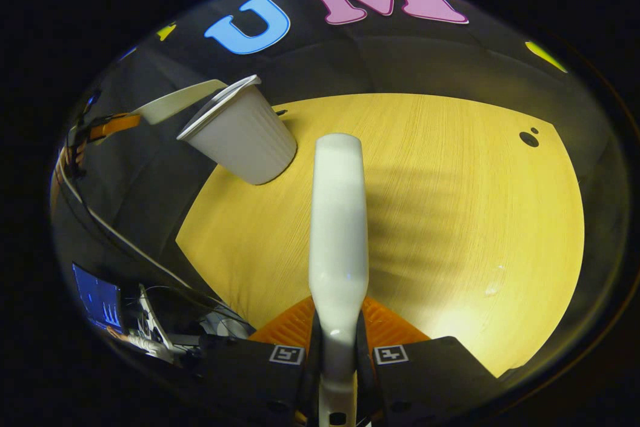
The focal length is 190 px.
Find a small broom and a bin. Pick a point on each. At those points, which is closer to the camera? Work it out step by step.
Small broom: pixel (337, 215), depth ~ 10.6 cm
Bin: pixel (240, 136), depth ~ 31.0 cm
Depths: 10.6 < 31.0
Closer to the camera: small broom
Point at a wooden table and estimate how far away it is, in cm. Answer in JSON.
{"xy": [460, 202], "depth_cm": 26.0}
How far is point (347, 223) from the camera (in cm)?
10.5
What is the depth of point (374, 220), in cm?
30.4
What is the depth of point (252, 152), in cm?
35.5
